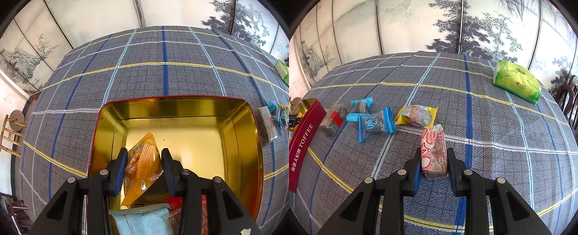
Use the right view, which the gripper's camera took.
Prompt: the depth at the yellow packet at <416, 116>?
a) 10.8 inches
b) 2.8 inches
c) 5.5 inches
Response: c) 5.5 inches

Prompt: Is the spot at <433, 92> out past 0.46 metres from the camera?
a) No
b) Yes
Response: a) No

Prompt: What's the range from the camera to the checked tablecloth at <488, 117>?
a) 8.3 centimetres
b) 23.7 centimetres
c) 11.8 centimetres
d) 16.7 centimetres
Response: d) 16.7 centimetres

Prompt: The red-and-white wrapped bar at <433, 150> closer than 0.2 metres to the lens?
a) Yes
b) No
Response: a) Yes

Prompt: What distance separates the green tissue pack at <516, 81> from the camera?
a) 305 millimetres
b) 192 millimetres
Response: b) 192 millimetres

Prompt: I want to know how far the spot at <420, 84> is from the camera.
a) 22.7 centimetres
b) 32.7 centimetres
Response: a) 22.7 centimetres

